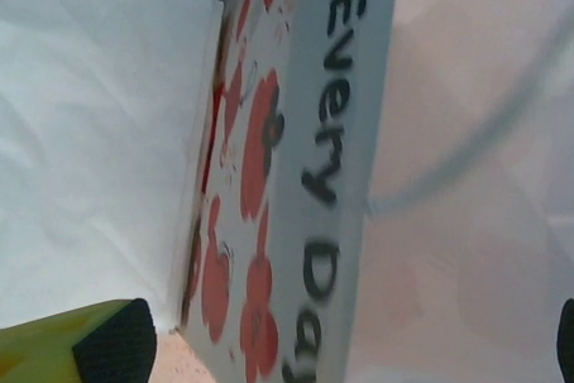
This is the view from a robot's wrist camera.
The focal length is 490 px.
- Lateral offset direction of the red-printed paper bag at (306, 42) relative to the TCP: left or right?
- left
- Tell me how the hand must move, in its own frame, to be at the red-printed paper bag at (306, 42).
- 0.6 in to the left, then 1.3 in up, then 3.2 in forward
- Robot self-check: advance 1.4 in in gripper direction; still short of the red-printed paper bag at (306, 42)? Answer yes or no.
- yes
